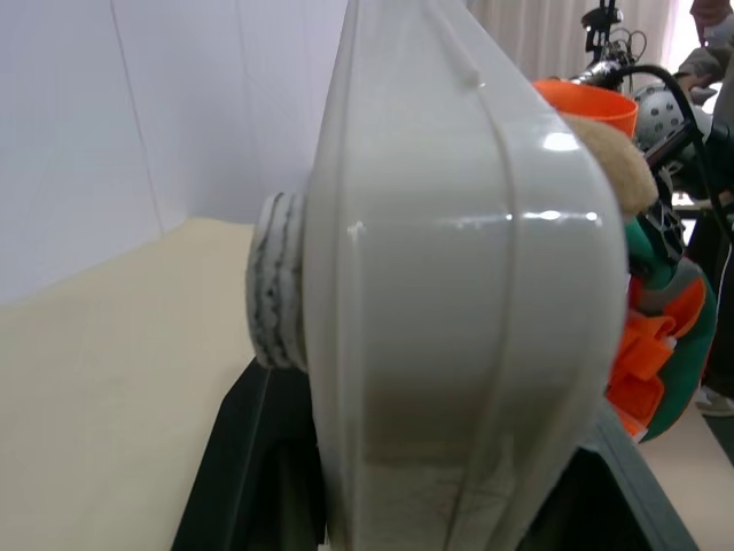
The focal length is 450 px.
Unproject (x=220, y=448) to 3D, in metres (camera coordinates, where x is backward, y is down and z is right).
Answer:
(-0.059, 0.022, -0.019)

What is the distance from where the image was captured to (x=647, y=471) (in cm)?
6.3

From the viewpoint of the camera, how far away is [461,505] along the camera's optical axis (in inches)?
2.35

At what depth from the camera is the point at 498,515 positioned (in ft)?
0.198

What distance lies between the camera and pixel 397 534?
62 millimetres

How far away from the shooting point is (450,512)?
0.197 feet

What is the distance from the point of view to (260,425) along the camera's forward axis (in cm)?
6.0

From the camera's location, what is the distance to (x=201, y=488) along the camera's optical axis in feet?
0.183

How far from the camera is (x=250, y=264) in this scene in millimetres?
61

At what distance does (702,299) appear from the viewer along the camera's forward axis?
0.230m
